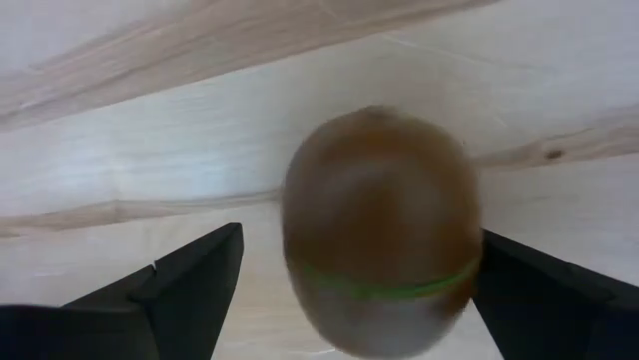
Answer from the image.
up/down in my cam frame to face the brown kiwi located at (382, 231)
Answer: up
